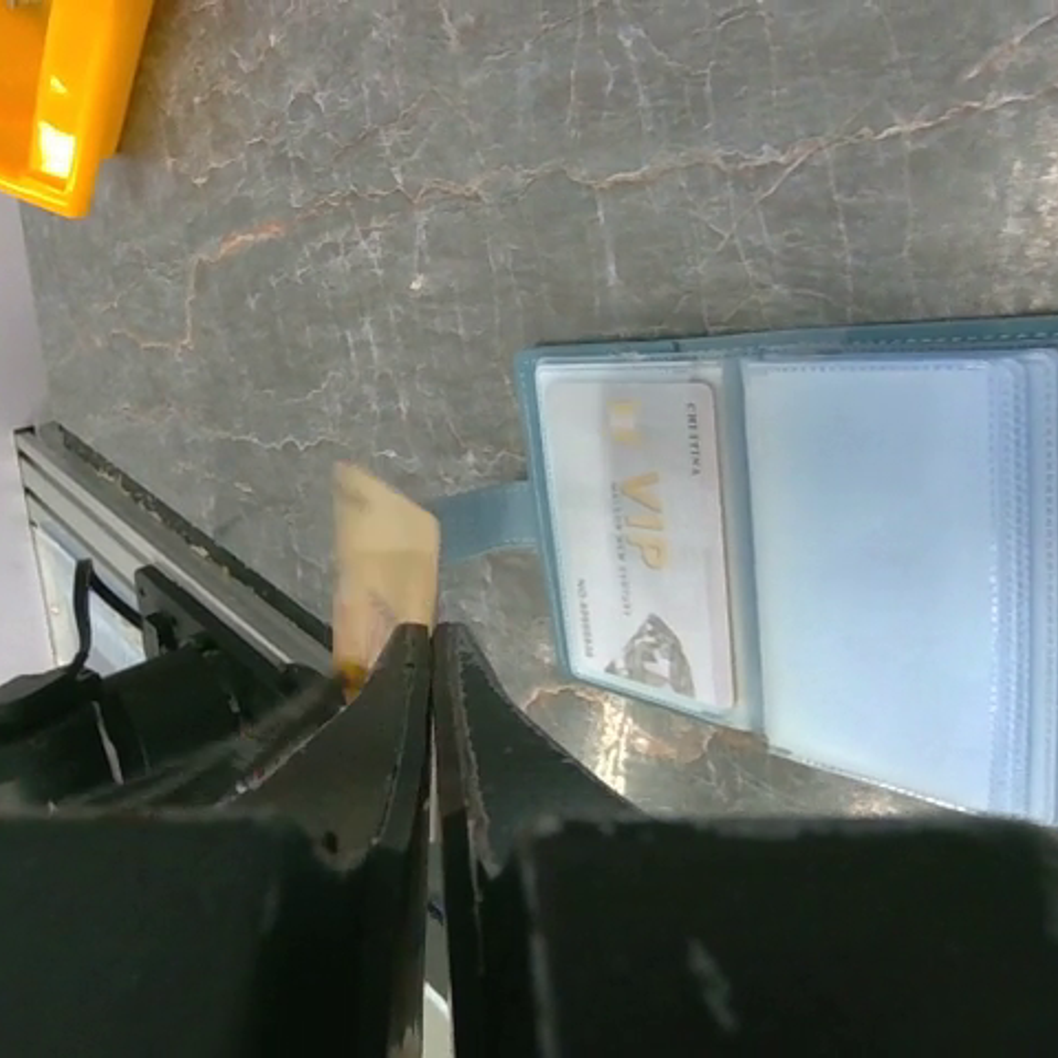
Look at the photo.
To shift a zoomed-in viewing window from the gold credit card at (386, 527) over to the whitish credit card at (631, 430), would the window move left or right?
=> right
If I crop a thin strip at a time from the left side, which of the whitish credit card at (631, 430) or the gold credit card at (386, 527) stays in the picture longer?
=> the whitish credit card
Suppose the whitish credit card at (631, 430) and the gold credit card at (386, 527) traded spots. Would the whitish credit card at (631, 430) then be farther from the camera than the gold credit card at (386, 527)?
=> no
